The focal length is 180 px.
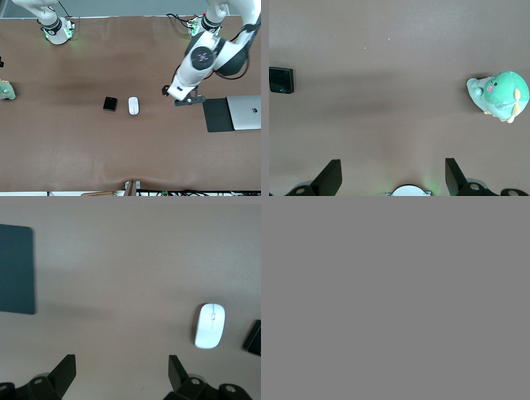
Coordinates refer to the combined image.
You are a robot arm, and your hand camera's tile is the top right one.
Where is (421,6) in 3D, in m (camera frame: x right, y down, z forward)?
(0.066, -0.273, 0.523)

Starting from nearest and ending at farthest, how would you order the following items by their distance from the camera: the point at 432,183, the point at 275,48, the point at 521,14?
the point at 521,14, the point at 275,48, the point at 432,183

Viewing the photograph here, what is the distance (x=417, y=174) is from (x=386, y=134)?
0.212 meters

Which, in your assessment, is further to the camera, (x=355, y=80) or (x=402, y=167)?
(x=402, y=167)

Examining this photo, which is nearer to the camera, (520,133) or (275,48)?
(275,48)

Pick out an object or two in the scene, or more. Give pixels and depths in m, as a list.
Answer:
- phone [281, 80]: 0.586 m

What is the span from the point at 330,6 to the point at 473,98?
521 mm

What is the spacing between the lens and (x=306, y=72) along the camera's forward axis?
1.943 ft

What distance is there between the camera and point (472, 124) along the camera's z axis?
627mm

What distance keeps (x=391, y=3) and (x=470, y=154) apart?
0.592 meters

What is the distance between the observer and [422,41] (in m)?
0.552

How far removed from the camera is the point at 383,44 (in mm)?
559

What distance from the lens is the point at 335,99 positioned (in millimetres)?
617

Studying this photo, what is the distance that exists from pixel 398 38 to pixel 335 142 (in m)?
0.438

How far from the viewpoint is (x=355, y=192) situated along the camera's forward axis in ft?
2.401

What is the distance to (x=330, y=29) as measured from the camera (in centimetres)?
55.1

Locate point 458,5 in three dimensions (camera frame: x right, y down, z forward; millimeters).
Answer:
(175, -277, 518)

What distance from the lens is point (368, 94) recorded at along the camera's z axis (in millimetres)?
608
